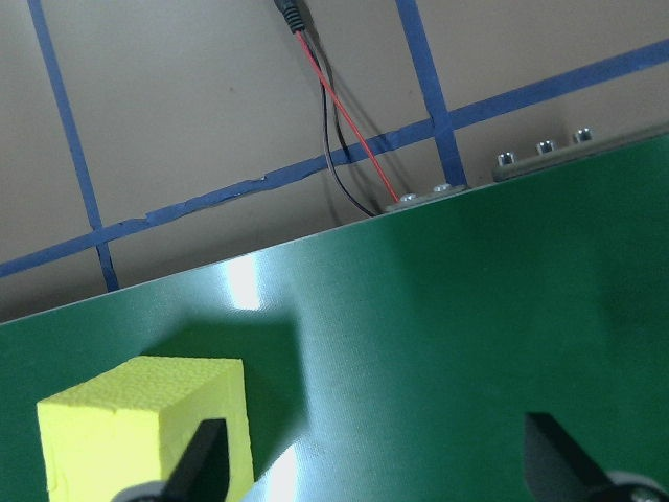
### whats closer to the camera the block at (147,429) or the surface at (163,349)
That's the block at (147,429).

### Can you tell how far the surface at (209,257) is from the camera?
About 0.305 meters from the camera.

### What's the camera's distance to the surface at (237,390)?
0.221 meters, roughly.

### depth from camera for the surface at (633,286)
Depth: 0.174 meters.

